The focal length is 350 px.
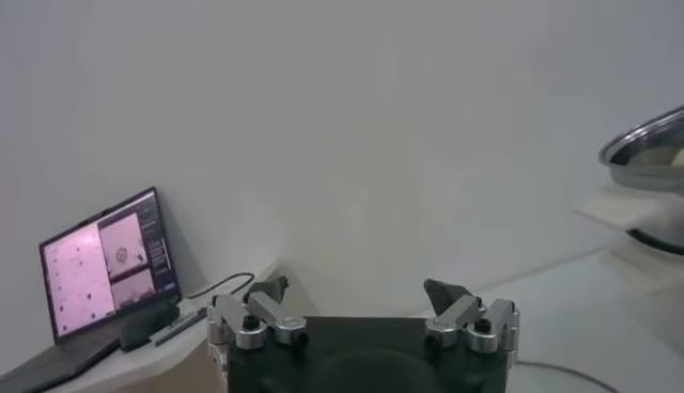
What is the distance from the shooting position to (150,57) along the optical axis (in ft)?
2.225

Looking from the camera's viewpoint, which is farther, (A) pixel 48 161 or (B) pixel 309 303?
(A) pixel 48 161

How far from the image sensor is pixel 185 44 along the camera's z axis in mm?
662

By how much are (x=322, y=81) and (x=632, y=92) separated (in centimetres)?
49.4

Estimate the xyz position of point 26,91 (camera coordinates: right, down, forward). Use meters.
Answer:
(-0.669, -0.235, 0.740)

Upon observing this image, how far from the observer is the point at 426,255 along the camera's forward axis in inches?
24.92

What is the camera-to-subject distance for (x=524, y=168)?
1.915 ft

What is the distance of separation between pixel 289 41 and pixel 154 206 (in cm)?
41.7

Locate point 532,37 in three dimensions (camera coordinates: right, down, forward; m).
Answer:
(0.303, -0.262, 0.556)

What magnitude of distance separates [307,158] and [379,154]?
13.3 cm

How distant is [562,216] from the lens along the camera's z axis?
0.582m

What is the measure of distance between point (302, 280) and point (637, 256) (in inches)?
20.29

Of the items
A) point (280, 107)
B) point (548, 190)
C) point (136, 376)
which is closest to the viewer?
point (136, 376)

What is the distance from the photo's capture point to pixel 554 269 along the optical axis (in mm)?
578

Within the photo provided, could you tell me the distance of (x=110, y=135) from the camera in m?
0.717

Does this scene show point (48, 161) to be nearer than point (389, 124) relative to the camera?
No

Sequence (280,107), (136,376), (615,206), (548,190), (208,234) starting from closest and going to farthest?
(615,206), (136,376), (548,190), (280,107), (208,234)

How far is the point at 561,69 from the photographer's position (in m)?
0.555

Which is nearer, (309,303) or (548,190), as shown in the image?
(548,190)

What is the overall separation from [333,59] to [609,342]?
0.557 metres

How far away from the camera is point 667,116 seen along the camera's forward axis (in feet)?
1.216

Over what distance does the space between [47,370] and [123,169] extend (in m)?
0.377

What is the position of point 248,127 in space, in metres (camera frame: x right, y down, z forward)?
(-0.176, -0.140, 0.661)
